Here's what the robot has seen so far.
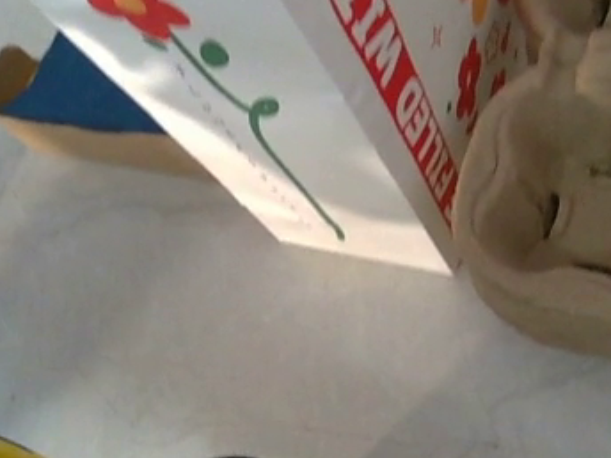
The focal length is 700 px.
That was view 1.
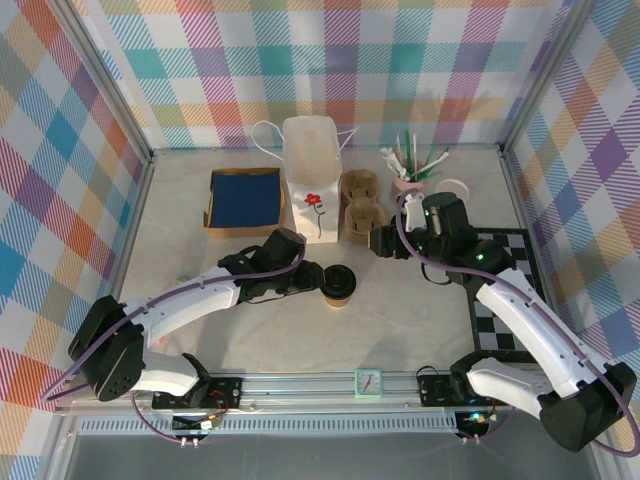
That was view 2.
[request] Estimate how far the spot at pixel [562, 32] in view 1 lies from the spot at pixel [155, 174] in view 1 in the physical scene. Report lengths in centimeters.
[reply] 29 centimetres
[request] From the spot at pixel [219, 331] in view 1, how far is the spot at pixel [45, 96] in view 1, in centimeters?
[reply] 24 centimetres
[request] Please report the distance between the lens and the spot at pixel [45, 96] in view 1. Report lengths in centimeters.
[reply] 52 centimetres
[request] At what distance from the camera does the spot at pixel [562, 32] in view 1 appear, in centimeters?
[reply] 29 centimetres
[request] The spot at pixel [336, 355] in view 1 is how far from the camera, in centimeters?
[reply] 37 centimetres
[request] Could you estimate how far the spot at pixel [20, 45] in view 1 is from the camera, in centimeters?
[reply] 63 centimetres
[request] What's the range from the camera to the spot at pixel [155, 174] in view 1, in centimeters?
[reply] 49 centimetres
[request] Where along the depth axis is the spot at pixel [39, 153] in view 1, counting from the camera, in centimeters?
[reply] 55 centimetres
